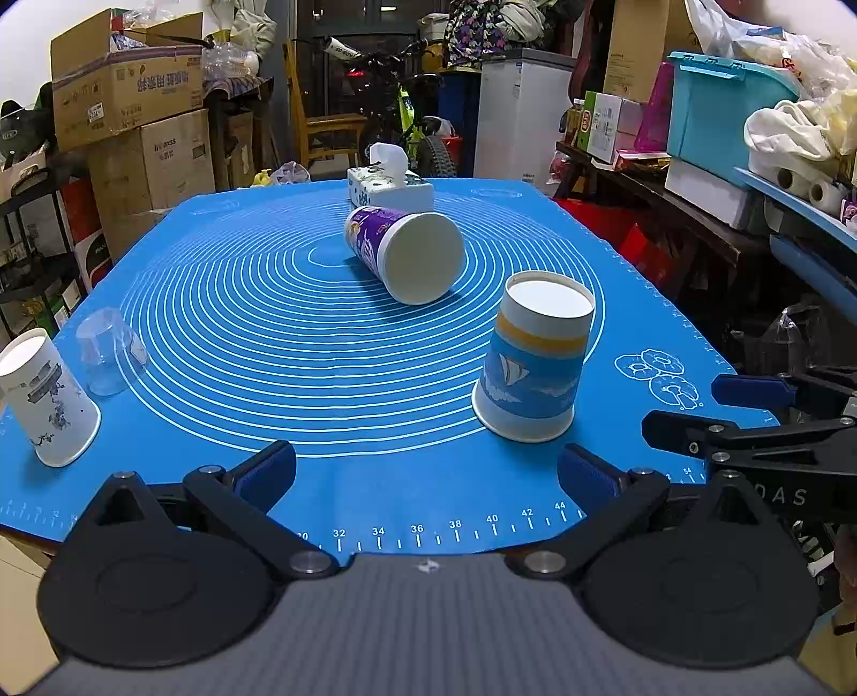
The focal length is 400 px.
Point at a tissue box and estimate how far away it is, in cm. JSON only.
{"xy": [370, 187], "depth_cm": 48.0}
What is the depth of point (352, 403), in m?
0.253
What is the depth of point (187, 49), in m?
0.792
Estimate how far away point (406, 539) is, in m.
0.181
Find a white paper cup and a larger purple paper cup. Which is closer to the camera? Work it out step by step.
White paper cup: at (525, 392), depth ≈ 21.5 cm
Larger purple paper cup: at (415, 252), depth ≈ 32.0 cm
Compare the depths: 21.5 < 32.0
Closer: white paper cup
